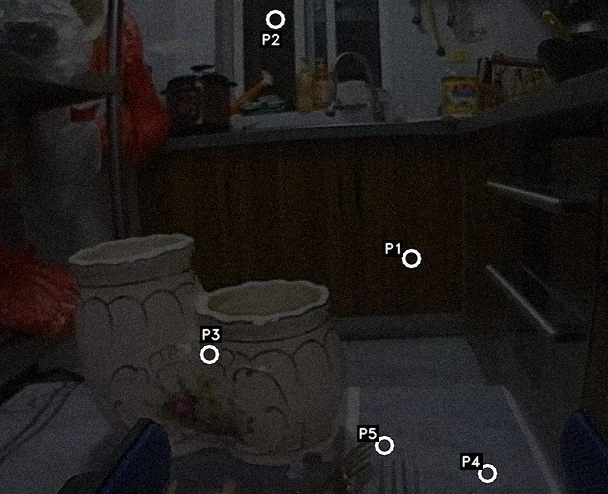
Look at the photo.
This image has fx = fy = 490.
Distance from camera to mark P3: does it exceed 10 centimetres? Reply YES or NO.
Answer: YES.
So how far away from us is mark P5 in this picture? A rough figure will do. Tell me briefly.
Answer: Around 29 centimetres.
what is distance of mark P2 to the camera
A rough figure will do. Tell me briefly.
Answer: Maybe 228 centimetres.
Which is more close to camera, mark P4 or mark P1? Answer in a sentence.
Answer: Mark P4 is closest.
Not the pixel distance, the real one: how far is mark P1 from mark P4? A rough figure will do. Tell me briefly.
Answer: Around 150 centimetres, point to point.
